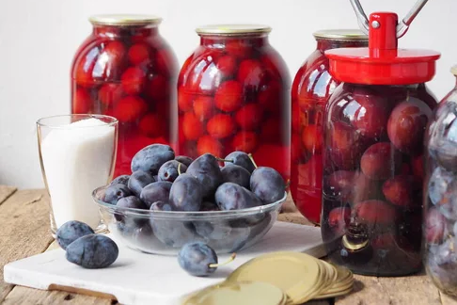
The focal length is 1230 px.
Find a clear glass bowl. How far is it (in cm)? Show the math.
Pixel: (186, 226)
Edge pixels: (103, 220), (271, 226)
Size in the image = sqrt((271 - 103)**2 + (226 - 220)**2) = 168 px
Real size ~ 18.0 cm
Distance = focal length * real size / size in the image = 1230 * 18.0 / 168 = 131.8 cm
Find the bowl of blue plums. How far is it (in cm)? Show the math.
Pixel: (192, 200)
Edge pixels: (98, 204), (284, 199)
Size in the image = sqrt((284 - 98)**2 + (204 - 199)**2) = 186 px
Real size ~ 20.1 cm
Distance = focal length * real size / size in the image = 1230 * 20.1 / 186 = 132.9 cm
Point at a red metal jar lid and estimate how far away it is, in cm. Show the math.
Pixel: (382, 57)
Edge pixels: (325, 56), (437, 58)
Size in the image = sqrt((437 - 325)**2 + (58 - 56)**2) = 112 px
Real size ~ 11.7 cm
Distance = focal length * real size / size in the image = 1230 * 11.7 / 112 = 128.5 cm
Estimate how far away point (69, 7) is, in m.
1.920
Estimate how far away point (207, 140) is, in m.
1.549
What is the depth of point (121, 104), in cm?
161.3
